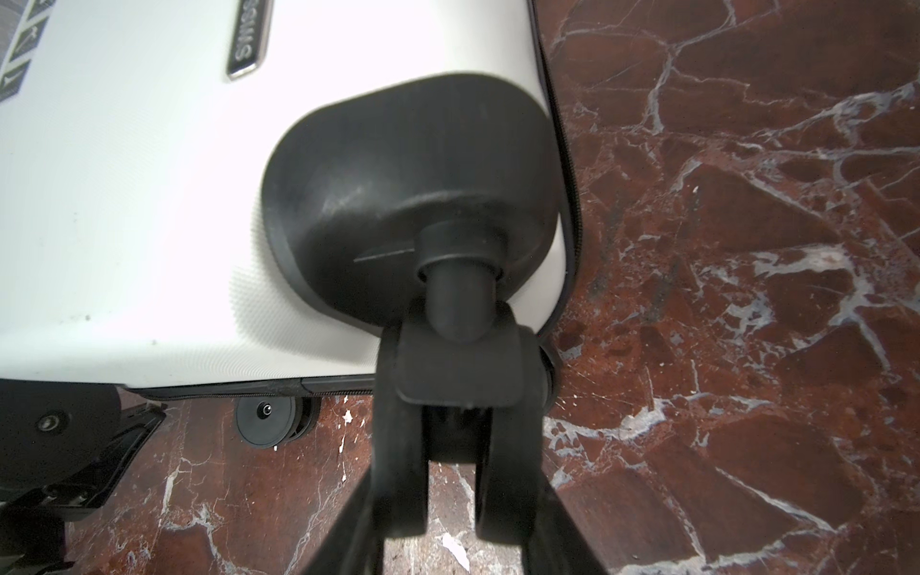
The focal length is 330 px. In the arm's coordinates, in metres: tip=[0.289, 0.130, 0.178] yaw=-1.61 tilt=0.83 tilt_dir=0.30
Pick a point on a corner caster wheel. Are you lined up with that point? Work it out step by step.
Corner caster wheel: pixel (273, 420)
Where the gripper would land, going straight down: (444, 475)
Gap right in the image ~ -0.203 m
Gap up in the image ~ 0.004 m
Image right, in the arm's axes = (cos(yaw), sin(yaw)) = (cos(-1.61), sin(-1.61)) = (-0.039, -0.999)
Image up, in the arm's axes = (-sin(yaw), cos(yaw)) = (0.999, -0.039)
Move = gap right * image right + gap up * image up = -0.203 * (-0.039, -0.999) + 0.004 * (0.999, -0.039) = (0.012, 0.203) m
New position = tip + move = (0.289, 0.130) + (0.012, 0.203) = (0.301, 0.333) m
Length of the move = sqrt(0.012**2 + 0.203**2) = 0.203 m
Lined up (within 0.02 m)? 0.203 >= 0.02, so no
